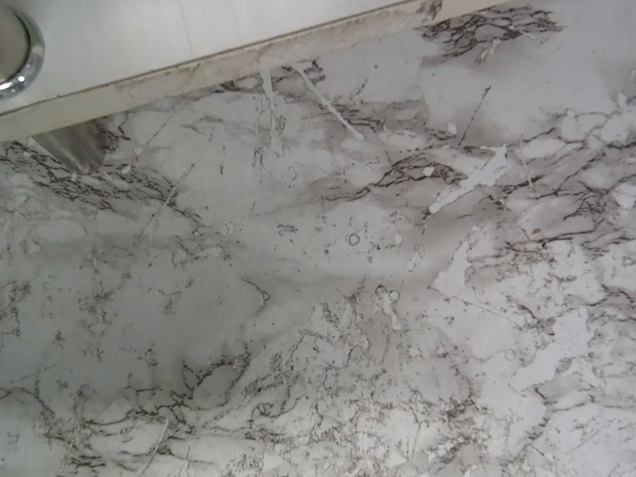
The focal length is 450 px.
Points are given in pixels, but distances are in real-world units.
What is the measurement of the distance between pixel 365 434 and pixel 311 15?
0.504 feet

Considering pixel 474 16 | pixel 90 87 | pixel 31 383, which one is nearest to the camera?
pixel 90 87

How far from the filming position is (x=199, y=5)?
0.156m

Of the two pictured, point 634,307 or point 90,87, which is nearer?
point 90,87

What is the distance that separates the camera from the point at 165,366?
0.620 ft

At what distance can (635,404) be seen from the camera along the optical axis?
0.678ft

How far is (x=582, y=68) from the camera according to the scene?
238 millimetres

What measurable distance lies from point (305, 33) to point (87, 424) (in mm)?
169

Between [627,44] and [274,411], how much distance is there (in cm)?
23.6

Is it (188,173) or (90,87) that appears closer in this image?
(90,87)

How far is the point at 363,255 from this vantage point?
20.8 centimetres

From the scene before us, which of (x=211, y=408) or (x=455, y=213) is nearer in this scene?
(x=211, y=408)

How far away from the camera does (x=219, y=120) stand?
215 mm

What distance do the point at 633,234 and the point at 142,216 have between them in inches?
8.90

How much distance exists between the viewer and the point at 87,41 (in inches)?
5.88

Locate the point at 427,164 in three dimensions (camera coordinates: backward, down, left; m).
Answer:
(-0.221, -0.031, -0.050)

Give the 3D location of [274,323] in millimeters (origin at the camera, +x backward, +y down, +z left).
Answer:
(-198, 36, 20)

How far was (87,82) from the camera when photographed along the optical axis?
147 millimetres

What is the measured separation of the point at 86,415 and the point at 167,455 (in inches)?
1.53

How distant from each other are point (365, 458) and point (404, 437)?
19 millimetres

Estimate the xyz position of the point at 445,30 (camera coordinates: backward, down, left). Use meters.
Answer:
(-0.236, -0.092, -0.060)

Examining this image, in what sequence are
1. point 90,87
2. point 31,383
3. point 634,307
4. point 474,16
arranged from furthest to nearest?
point 474,16 > point 634,307 > point 31,383 > point 90,87

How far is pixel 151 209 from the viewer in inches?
8.00
